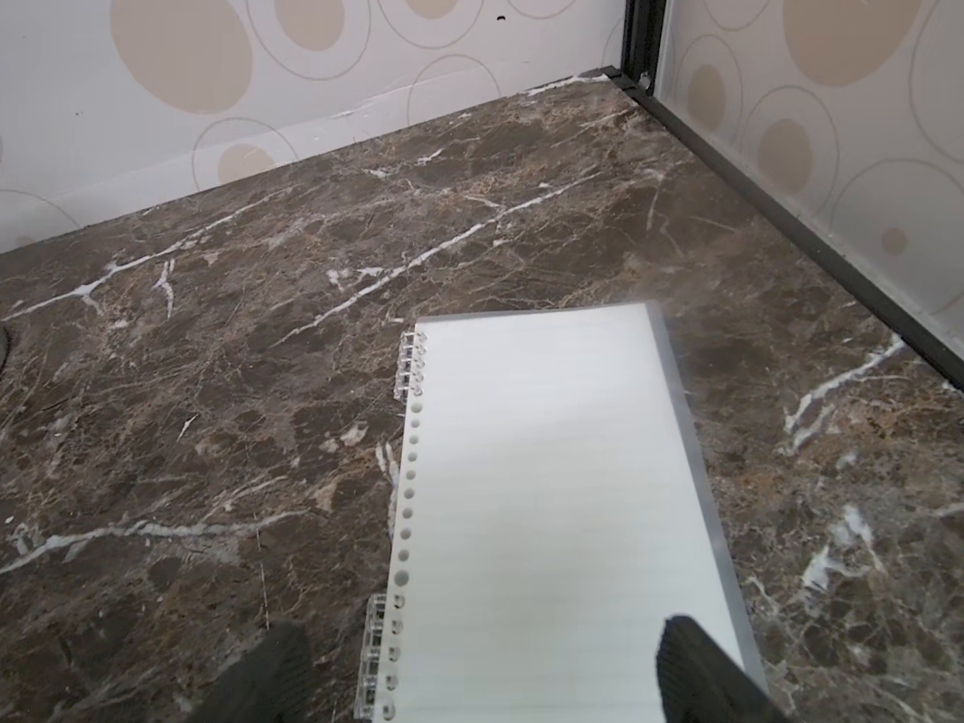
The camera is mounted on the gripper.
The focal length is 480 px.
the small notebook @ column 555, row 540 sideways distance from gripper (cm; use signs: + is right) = 3.2
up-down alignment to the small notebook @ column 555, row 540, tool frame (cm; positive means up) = -7.8
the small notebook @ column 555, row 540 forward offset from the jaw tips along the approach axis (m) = 0.104
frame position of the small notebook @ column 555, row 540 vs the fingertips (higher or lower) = higher
